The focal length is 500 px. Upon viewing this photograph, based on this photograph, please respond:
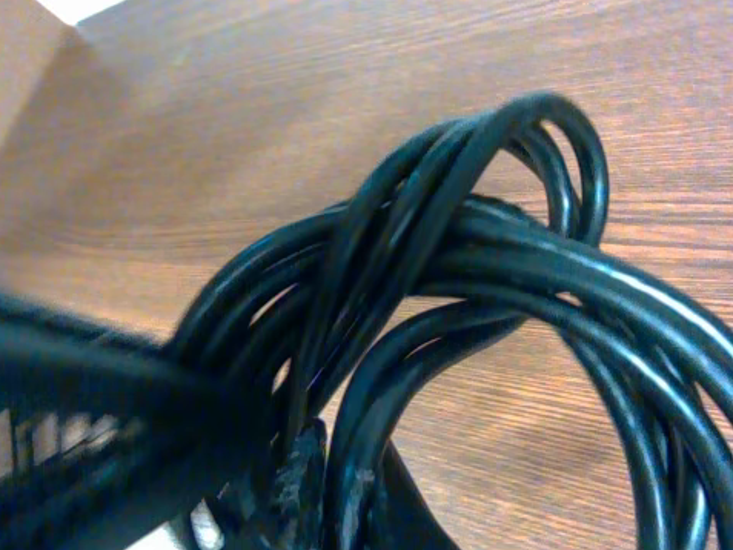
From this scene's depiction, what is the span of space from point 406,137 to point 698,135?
0.163 m

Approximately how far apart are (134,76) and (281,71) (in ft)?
0.886

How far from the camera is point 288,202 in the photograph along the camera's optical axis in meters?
0.365

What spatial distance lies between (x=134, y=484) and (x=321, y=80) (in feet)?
1.237

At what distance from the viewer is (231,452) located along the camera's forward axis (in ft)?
0.328

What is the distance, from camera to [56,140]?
0.637 metres

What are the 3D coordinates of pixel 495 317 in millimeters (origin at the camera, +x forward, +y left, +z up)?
(98, -25, -8)

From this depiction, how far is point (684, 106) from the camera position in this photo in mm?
253

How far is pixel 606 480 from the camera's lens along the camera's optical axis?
0.666 feet

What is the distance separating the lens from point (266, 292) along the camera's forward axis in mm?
101

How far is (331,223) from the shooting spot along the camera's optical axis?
0.098 m

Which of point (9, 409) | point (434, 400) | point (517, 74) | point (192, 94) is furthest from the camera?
point (192, 94)

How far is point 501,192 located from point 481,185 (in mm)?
14

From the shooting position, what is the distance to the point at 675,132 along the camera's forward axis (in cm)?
25.0

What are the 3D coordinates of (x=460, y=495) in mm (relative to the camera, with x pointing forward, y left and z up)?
(226, -42, -99)

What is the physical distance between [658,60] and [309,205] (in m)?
0.222

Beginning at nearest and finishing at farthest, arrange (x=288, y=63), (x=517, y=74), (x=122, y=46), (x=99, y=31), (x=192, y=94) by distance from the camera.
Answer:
1. (x=517, y=74)
2. (x=288, y=63)
3. (x=192, y=94)
4. (x=122, y=46)
5. (x=99, y=31)

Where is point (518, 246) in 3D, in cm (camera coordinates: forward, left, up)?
(9.1, -2.7, 0.5)

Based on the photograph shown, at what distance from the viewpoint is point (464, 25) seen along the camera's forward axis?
354 millimetres

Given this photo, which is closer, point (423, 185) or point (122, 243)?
point (423, 185)

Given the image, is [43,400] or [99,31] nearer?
[43,400]

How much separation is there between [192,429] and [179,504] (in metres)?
0.015

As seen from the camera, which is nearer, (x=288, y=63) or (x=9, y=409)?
(x=9, y=409)
